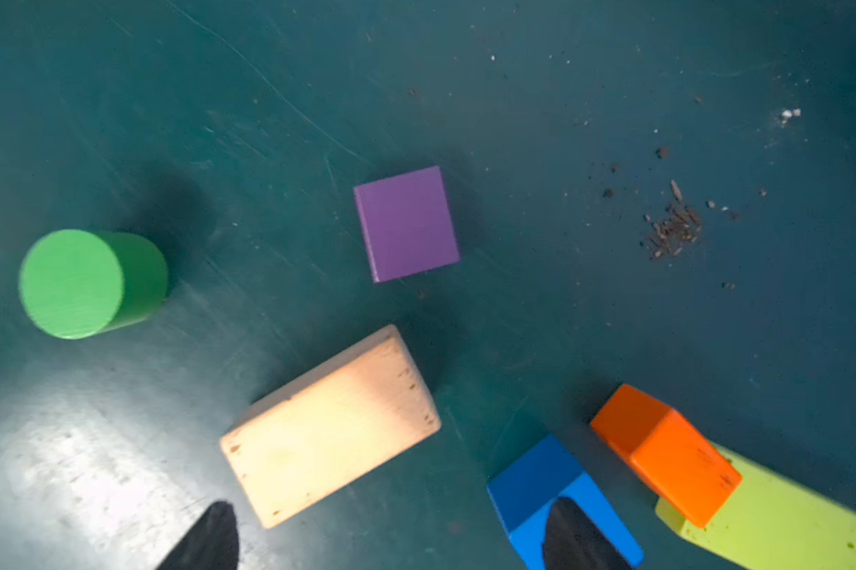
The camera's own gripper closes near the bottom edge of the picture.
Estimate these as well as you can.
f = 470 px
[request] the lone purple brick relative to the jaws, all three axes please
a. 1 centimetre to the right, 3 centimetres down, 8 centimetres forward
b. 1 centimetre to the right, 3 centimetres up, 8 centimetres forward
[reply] b
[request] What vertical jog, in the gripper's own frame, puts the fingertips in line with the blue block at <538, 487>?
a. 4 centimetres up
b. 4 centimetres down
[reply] b
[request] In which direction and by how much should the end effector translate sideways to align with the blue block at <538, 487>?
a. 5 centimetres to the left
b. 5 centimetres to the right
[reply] b
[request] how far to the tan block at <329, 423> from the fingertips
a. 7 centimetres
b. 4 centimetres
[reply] b
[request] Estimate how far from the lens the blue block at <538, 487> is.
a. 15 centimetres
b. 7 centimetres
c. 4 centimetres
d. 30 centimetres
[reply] a
